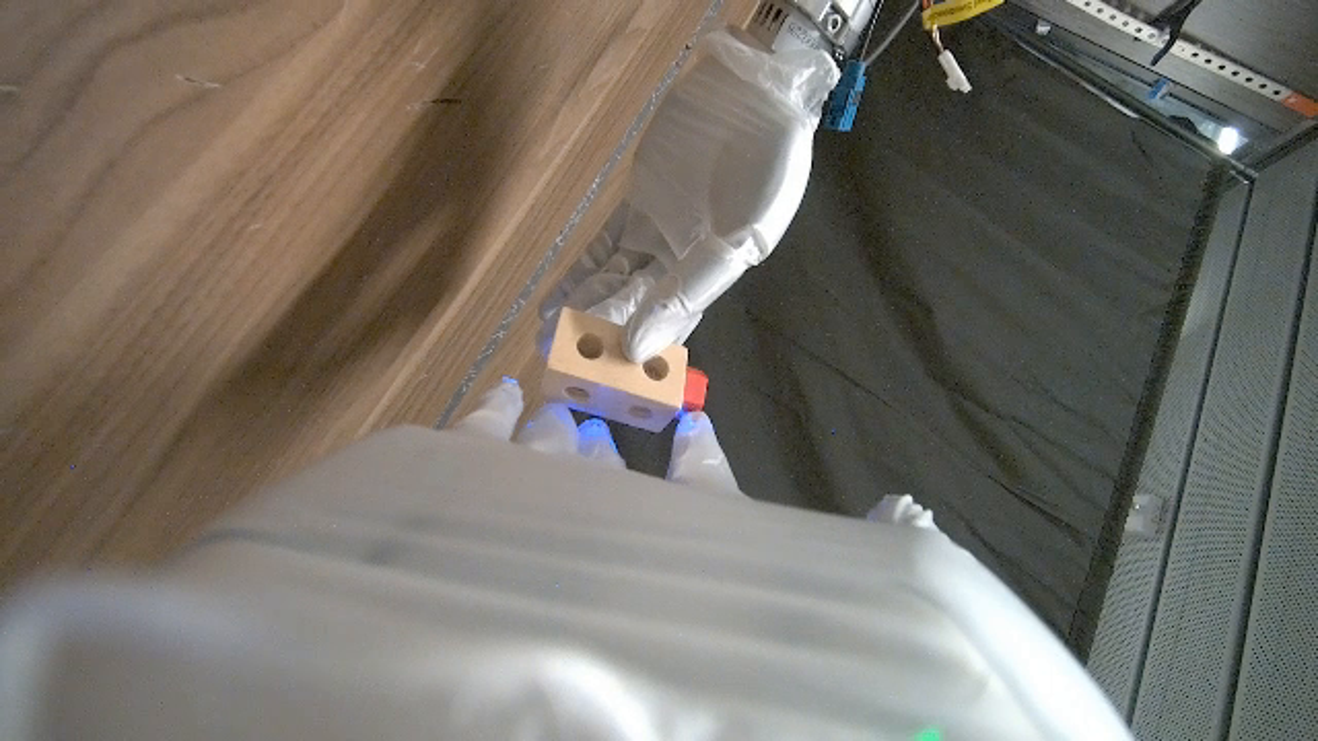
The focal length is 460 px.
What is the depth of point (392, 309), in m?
0.293
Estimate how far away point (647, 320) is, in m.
0.199
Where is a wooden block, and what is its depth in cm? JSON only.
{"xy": [620, 390], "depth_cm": 20.0}
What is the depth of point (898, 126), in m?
0.832
